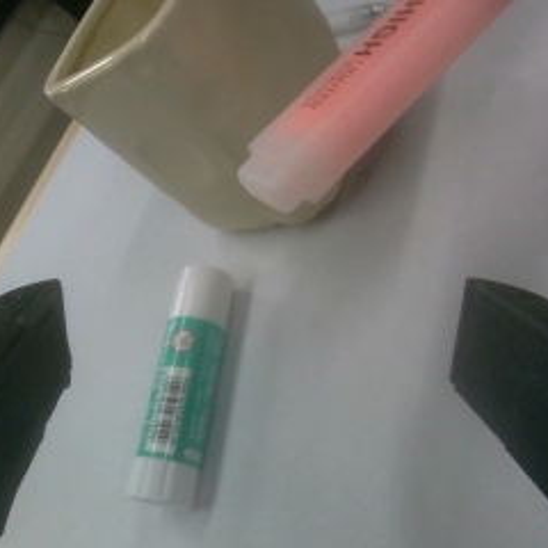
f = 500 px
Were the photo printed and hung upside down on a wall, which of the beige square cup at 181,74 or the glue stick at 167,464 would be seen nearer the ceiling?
the glue stick
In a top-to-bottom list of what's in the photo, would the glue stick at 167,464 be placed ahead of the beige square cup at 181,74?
no
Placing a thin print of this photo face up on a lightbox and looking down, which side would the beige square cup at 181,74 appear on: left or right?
left
